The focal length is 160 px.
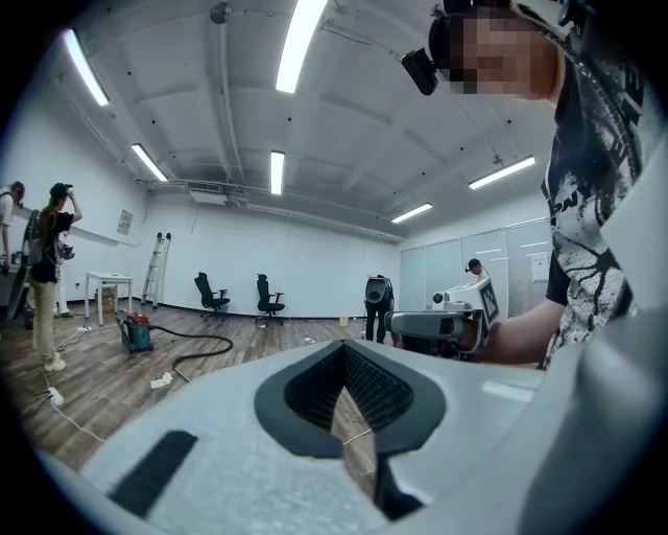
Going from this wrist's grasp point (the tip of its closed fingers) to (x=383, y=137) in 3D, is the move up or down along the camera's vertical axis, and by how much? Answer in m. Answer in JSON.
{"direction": "up", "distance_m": 2.373}

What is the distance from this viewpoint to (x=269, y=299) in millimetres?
3812

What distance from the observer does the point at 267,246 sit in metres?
3.93

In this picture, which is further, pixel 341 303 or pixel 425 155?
pixel 341 303

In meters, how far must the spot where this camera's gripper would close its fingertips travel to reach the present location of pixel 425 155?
3.85

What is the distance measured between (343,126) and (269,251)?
3253mm

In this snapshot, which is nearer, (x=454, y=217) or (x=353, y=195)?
(x=454, y=217)

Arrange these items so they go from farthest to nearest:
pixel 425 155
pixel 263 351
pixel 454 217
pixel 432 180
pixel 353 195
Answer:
1. pixel 353 195
2. pixel 454 217
3. pixel 432 180
4. pixel 425 155
5. pixel 263 351

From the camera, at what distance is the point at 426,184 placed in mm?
3264

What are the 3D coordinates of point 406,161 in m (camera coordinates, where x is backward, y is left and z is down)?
(-2.898, -1.449, -2.262)

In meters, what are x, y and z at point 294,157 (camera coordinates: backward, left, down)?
(-2.903, 0.933, -2.311)

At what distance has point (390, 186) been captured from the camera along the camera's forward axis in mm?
3879

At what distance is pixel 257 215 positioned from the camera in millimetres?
3862

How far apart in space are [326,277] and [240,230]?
2.64m

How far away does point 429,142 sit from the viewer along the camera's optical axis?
7.521 feet

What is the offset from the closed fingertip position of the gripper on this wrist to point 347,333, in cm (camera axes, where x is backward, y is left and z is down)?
(-317.9, -16.6, 141.0)

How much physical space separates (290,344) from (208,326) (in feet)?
5.60

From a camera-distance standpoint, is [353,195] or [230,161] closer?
[230,161]

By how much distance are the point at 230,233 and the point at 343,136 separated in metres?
3.46

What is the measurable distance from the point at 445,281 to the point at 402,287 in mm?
1600

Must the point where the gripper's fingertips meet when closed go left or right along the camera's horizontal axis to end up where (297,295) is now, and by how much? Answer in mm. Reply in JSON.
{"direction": "left", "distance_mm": 1105}

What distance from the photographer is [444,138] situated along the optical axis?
2111 millimetres

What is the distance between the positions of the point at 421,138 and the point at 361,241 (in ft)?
10.79

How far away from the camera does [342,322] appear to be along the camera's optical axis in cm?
394.4

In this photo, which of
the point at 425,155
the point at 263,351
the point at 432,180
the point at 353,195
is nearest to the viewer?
the point at 263,351

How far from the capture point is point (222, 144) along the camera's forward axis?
81.60 inches

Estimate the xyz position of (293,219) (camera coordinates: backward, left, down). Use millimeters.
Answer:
(-4251, 1264, -1306)
